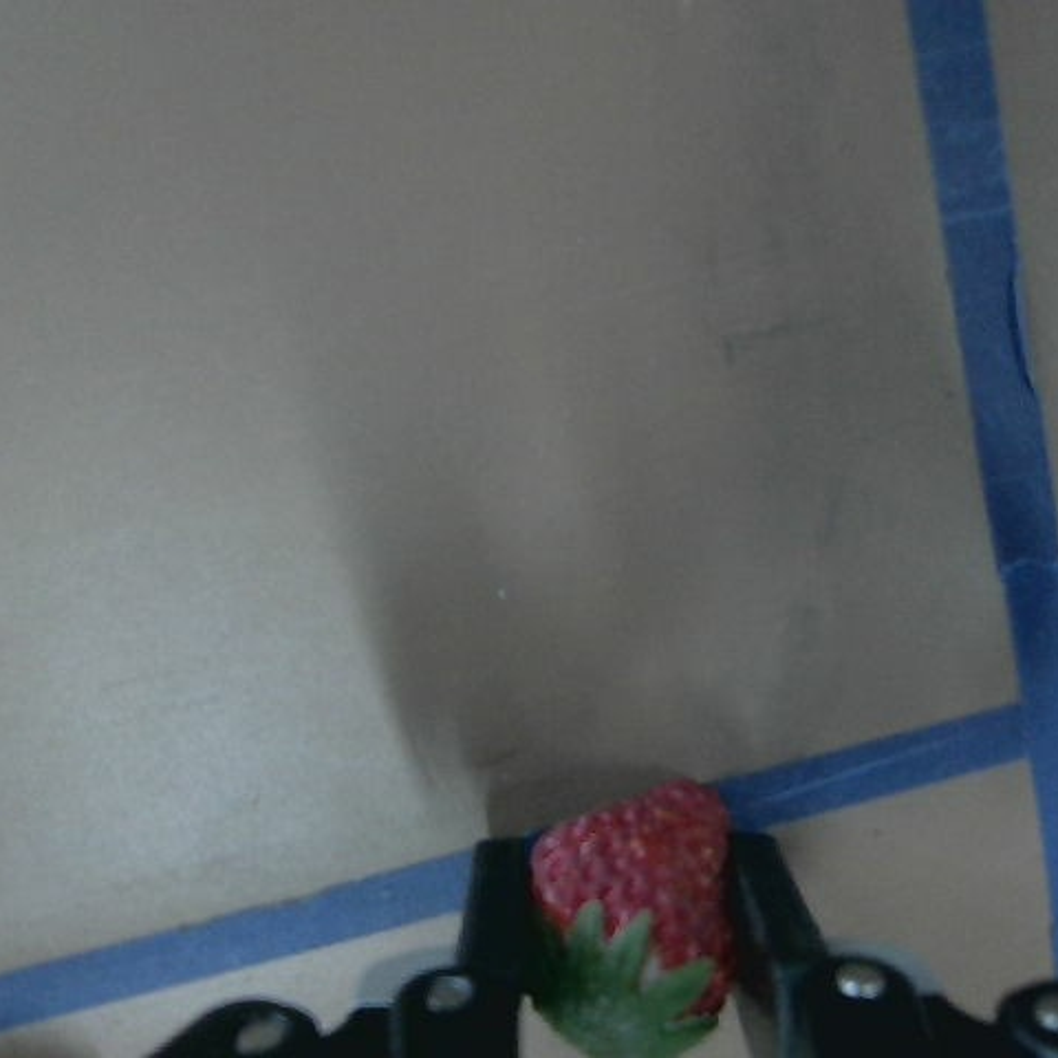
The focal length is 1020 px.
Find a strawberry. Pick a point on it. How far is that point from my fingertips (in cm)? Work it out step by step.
Where the fingertips would meet: pixel (623, 901), depth ~ 16.0 cm
Strawberry: pixel (633, 975), depth ~ 12.4 cm
Forward = object depth - fingertip depth = 12.4 - 16.0 = -3.6 cm
Right of the fingertips ~ -0.1 cm
Down from the fingertips ~ -0.4 cm
Straight-line distance = sqrt(forward**2 + right**2 + down**2) = sqrt((-3.6)**2 + (-0.1)**2 + (-0.4)**2) = 3.6 cm
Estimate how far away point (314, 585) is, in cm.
14.3
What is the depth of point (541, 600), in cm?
14.6
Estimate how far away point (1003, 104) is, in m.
0.13
